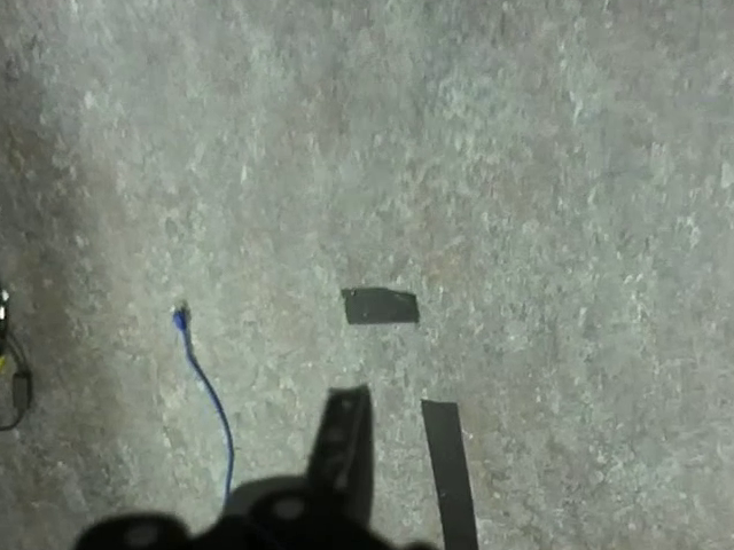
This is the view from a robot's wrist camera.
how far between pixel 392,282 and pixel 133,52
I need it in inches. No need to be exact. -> ~17in
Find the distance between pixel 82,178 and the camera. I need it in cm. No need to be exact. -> Approximately 118cm.
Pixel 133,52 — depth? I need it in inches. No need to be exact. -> Around 42in.
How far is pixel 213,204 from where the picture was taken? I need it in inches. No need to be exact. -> It's about 44in away.
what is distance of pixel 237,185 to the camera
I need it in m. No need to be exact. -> Its depth is about 1.08m.
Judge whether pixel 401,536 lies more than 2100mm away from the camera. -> No.
